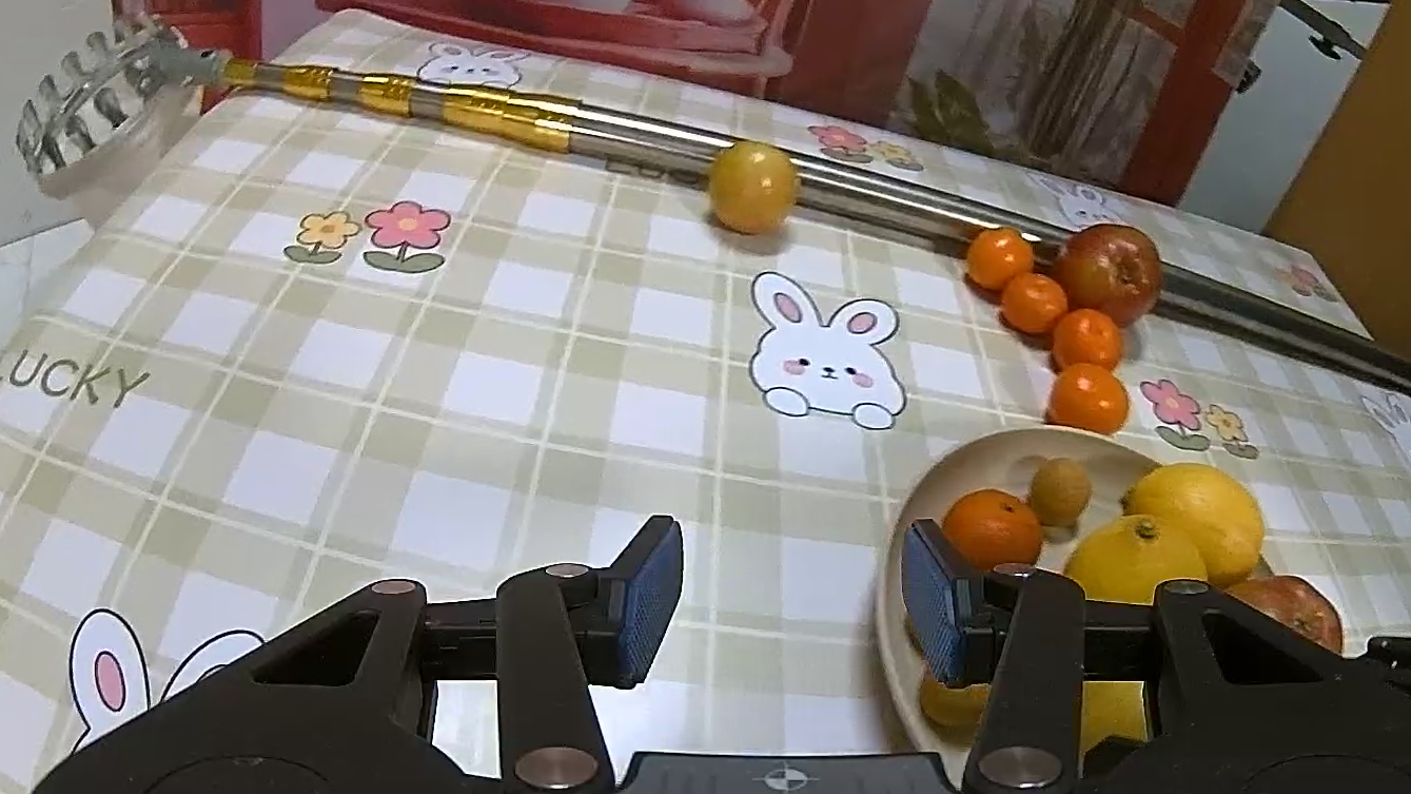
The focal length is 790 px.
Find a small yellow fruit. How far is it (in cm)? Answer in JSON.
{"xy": [752, 179], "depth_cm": 38.2}
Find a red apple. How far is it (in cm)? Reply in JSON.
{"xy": [1110, 266], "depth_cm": 39.7}
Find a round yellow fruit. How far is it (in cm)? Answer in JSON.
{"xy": [1221, 512], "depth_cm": 26.2}
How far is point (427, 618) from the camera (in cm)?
9.2
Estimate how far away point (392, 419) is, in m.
0.258
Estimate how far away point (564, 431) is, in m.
0.279
